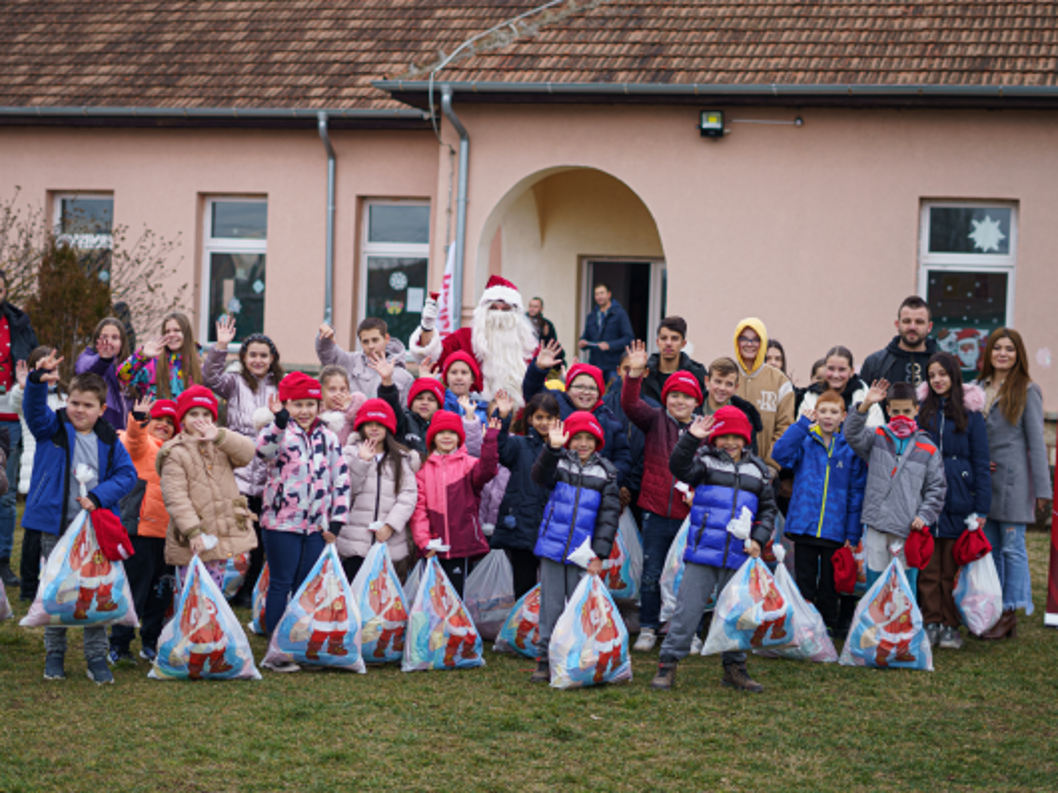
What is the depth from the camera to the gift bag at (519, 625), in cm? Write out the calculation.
Edge pixels: (539, 583), (528, 657)
Real size across the view ≈ 38.2 cm
Size in pixels = sqrt((539 - 528)^2 + (657 - 583)^2) = 75 px
Focal length ≈ 1320 px
Distance = focal length * real size / size in pixels = 1320 * 38.2 / 75 = 672.3 cm
